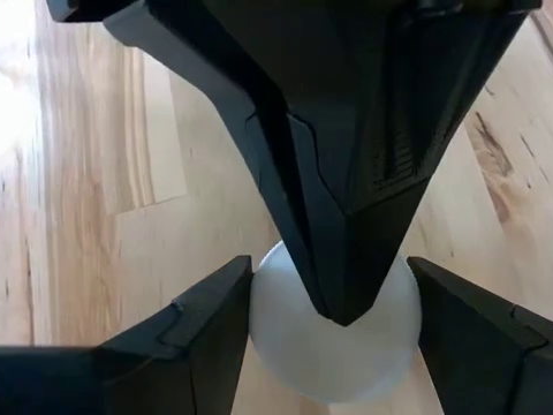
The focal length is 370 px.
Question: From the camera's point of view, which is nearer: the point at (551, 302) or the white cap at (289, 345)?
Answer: That would be the white cap at (289, 345).

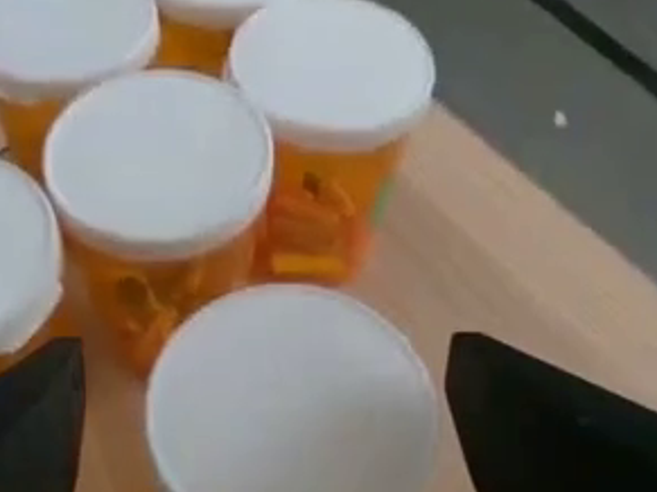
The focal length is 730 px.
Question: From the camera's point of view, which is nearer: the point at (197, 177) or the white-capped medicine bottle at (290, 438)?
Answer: That would be the white-capped medicine bottle at (290, 438).

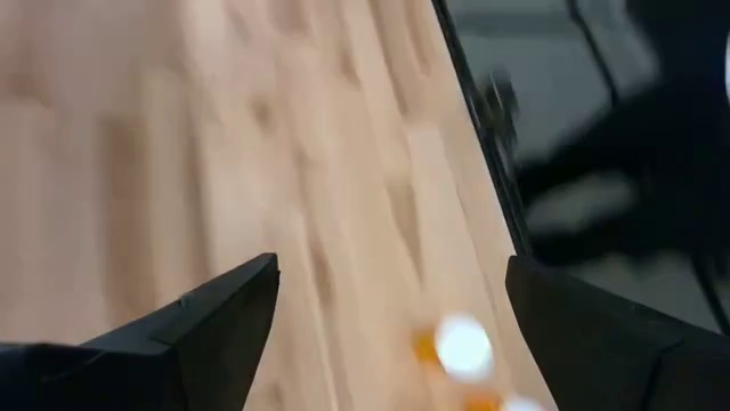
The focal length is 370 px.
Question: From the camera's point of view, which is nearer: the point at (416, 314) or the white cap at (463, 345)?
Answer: That would be the white cap at (463, 345).

